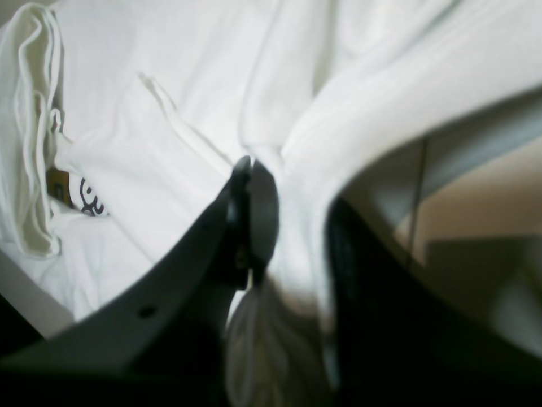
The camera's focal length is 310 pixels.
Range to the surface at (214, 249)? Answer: Around 7.5cm.
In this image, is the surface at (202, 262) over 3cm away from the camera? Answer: Yes.
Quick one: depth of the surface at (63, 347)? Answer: Roughly 4.9cm.
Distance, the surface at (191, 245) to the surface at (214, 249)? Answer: It comes to 0.6cm.
